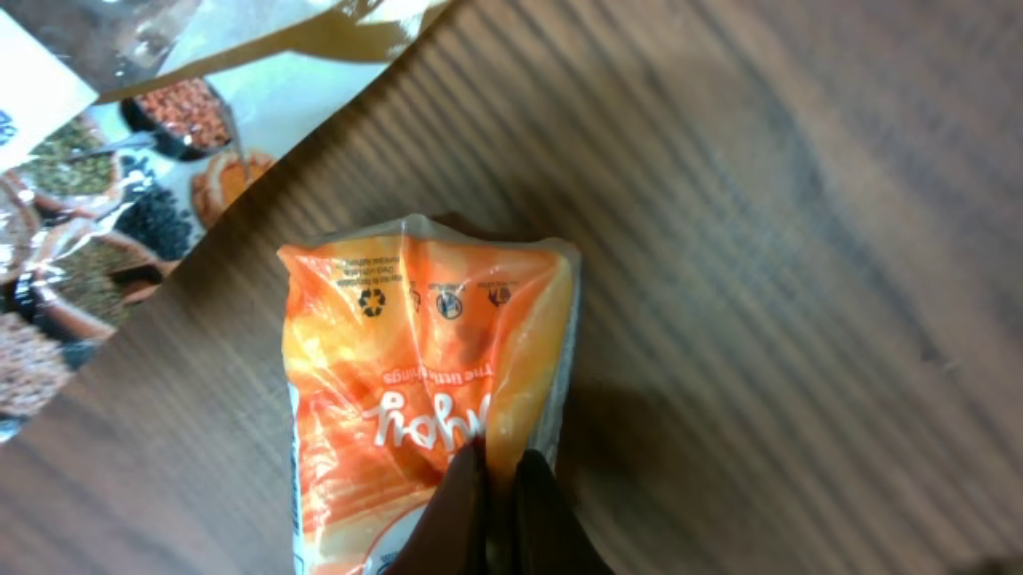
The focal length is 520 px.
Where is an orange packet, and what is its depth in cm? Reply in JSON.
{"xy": [424, 384], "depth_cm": 8.6}
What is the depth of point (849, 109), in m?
0.093
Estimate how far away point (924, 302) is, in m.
0.095
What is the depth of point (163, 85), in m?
0.082
